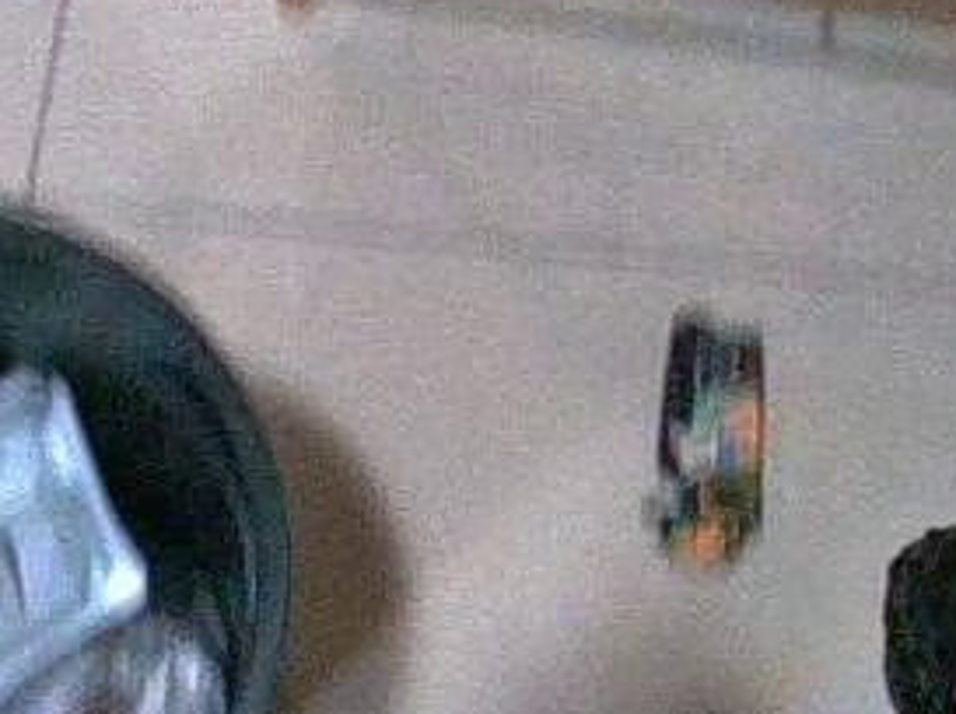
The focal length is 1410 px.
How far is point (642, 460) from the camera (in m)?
0.679
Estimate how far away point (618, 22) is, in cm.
74.5
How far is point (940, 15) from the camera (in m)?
0.747
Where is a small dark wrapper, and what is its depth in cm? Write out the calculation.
Position in the image: (709, 435)
Edge pixels: (707, 316), (707, 565)
Size in the image = 565 − 316 = 249 px
Actual size ≈ 12.1 cm
Distance = focal length × actual size ÷ size in the image = 1410 × 12.1 ÷ 249 = 68.5 cm
